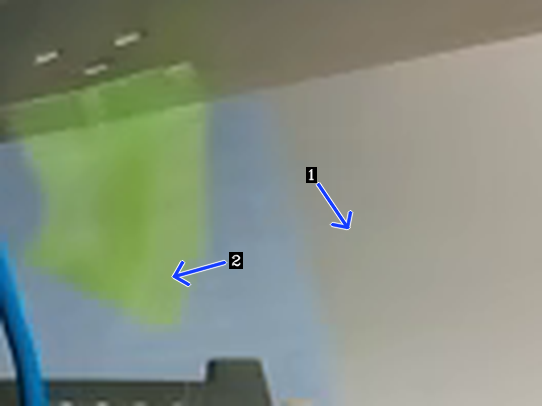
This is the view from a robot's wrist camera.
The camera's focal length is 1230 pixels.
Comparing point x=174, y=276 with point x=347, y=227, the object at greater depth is point x=347, y=227.
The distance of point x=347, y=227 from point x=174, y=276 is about 17.2cm.
